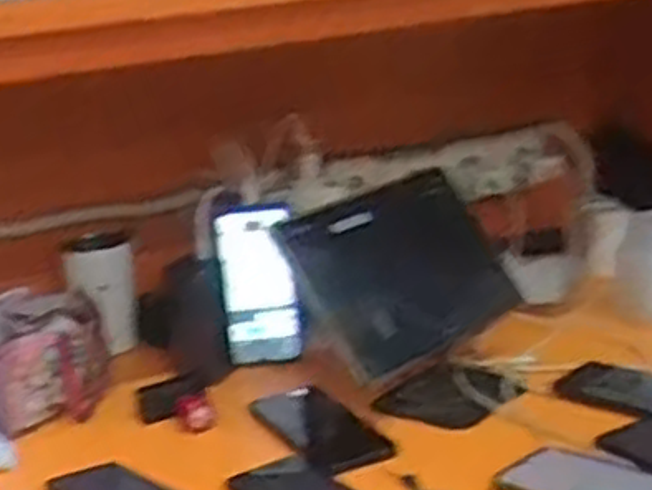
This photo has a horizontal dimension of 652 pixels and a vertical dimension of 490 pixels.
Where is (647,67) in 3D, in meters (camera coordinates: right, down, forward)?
(0.387, -0.211, 1.384)

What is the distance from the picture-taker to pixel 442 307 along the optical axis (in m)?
1.185

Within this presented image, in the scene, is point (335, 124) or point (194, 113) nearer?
point (194, 113)

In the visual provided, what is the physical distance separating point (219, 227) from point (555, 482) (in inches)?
18.16

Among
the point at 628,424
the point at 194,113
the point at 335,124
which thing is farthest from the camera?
the point at 335,124

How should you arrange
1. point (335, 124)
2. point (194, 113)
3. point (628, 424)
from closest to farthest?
point (628, 424)
point (194, 113)
point (335, 124)

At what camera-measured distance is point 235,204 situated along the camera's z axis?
1137 millimetres

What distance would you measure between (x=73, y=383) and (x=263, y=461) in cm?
23.6

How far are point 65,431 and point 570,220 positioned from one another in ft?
2.238

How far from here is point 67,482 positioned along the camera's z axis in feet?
2.827

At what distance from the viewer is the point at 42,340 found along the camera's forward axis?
0.973 m

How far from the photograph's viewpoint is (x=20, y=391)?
976mm

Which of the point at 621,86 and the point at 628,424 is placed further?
the point at 621,86

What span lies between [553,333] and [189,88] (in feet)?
1.734

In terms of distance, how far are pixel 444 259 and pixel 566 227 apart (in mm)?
258

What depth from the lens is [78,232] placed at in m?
1.148

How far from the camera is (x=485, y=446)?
942 millimetres

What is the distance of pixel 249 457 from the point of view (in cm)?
89.3

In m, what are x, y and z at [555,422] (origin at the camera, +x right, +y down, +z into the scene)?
(0.199, 0.157, 0.937)

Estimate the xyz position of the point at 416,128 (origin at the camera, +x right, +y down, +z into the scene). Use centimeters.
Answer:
(11.5, -15.0, 143.9)

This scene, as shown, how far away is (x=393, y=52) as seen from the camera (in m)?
1.356

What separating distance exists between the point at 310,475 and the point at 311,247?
401 mm
